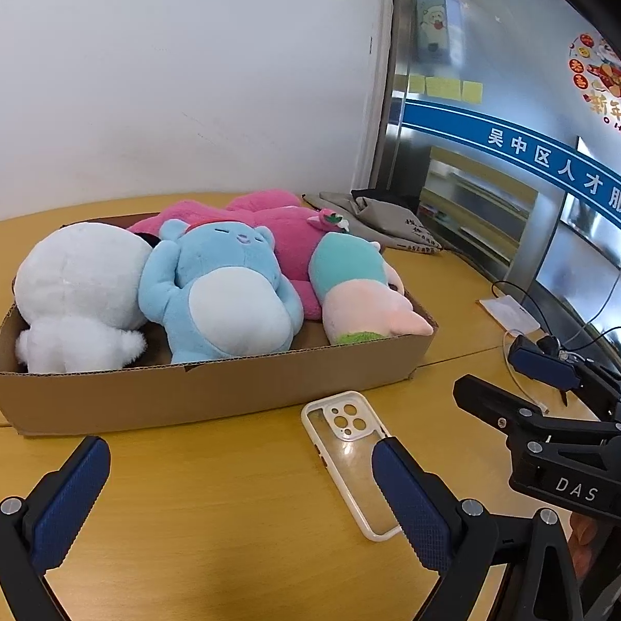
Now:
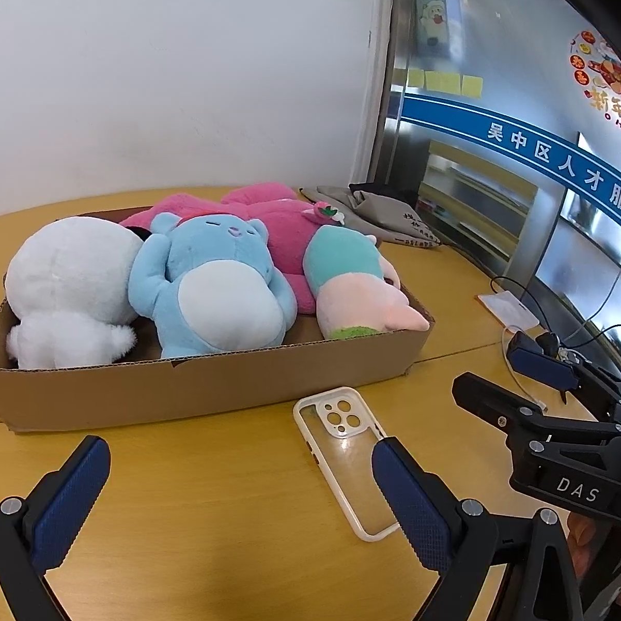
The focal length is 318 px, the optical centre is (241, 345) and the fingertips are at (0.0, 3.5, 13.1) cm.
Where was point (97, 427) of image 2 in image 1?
[106, 430]
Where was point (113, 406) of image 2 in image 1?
[124, 410]
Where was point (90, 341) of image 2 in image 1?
[101, 346]
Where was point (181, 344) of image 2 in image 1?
[191, 349]
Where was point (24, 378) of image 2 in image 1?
[34, 383]
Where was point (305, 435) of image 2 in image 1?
[312, 438]
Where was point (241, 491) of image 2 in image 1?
[249, 493]
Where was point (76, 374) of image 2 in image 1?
[87, 379]
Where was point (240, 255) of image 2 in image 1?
[249, 262]
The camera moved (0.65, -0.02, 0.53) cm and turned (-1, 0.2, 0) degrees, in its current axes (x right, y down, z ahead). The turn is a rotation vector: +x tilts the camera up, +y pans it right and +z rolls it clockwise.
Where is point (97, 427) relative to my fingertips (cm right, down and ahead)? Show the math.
Match in image 1: (106, 430)
Lens distortion: too large to triangulate
Estimated depth ≈ 25.9 cm
Right of the camera ≈ -12.9 cm
Down from the camera ≈ 7.3 cm
From the fingertips = (right, down, depth) − fingertips = (-12.9, 7.3, 25.9) − (0.0, 3.5, 13.1) = (-12.9, 3.8, 12.8) cm
Between the fingers? no
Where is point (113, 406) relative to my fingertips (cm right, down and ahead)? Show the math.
Match in image 1: (124, 410)
Lens distortion: too large to triangulate
Estimated depth ≈ 24.1 cm
Right of the camera ≈ -10.4 cm
Down from the camera ≈ 4.9 cm
From the fingertips = (right, down, depth) − fingertips = (-10.4, 4.9, 24.1) − (0.0, 3.5, 13.1) = (-10.4, 1.4, 11.0) cm
Between the fingers? no
